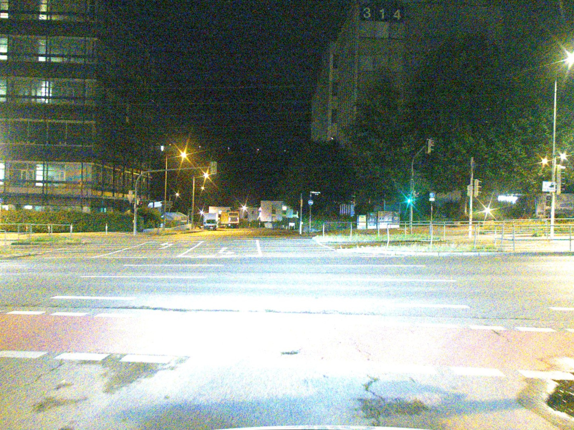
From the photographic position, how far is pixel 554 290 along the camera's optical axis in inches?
485

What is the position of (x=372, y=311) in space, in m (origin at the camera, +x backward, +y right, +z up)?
(-9.67, 1.44, -1.54)

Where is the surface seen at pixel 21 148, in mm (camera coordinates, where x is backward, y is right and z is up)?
(-56279, -25542, 6078)

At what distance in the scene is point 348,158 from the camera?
53.6 meters

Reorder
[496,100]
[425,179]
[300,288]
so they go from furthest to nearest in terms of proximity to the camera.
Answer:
[425,179] > [496,100] > [300,288]

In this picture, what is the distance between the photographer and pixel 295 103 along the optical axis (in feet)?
91.5

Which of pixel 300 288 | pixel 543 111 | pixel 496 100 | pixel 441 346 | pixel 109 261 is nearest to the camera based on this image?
pixel 441 346

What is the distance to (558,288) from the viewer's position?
12559 millimetres

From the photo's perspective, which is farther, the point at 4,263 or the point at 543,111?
the point at 543,111

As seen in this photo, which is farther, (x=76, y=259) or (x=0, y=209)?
(x=0, y=209)

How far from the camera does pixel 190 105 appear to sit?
92.7 ft

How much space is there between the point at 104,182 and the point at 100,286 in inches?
1852

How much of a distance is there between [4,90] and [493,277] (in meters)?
54.2

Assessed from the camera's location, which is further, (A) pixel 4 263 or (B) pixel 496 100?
(B) pixel 496 100

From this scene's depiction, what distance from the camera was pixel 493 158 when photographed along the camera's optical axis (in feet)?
159

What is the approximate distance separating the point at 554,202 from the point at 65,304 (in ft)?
163

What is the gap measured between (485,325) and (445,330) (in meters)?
0.82

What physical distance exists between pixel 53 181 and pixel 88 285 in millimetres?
55601

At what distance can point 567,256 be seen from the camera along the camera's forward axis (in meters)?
18.9

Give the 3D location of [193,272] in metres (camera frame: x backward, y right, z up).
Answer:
(-15.26, -2.45, -1.44)

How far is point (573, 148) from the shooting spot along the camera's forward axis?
46.2m

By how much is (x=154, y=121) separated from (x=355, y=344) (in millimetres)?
76041

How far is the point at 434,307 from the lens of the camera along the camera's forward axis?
9972 millimetres
